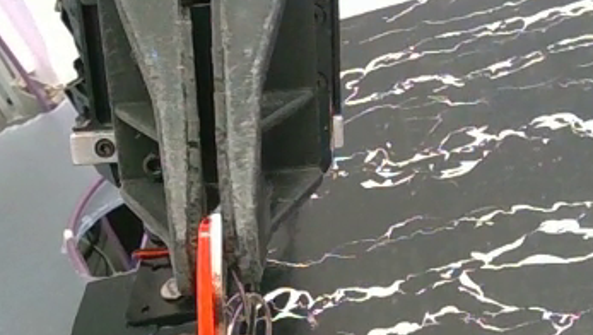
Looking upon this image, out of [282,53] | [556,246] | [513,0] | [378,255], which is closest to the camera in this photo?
[282,53]

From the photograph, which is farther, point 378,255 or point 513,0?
point 513,0

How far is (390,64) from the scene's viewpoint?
65.0 cm

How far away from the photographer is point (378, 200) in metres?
0.51

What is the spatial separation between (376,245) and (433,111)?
145mm

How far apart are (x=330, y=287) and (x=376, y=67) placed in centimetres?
26.0

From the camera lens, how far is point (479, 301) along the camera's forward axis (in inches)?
16.07

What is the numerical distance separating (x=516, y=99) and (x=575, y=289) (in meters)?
0.19

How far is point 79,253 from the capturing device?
1.841 feet

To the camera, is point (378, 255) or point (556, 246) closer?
point (556, 246)

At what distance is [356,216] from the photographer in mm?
501

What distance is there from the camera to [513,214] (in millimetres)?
457

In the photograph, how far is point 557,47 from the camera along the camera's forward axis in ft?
1.94

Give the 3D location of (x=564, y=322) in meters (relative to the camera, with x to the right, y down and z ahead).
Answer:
(0.138, 0.080, 0.382)

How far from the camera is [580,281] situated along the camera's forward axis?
40.0 cm

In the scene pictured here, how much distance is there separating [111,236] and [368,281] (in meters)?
0.22

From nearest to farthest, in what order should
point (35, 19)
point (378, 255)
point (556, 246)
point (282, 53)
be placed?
point (282, 53)
point (556, 246)
point (378, 255)
point (35, 19)

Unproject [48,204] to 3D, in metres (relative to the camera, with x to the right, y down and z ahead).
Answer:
(-0.218, 0.033, 0.640)

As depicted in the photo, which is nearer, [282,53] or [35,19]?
[282,53]

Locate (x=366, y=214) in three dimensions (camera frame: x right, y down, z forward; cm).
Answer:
(4.6, 3.3, 50.0)

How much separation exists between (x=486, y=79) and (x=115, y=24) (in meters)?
0.43

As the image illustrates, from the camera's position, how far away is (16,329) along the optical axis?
51.2 centimetres

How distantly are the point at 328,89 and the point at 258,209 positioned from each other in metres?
0.07
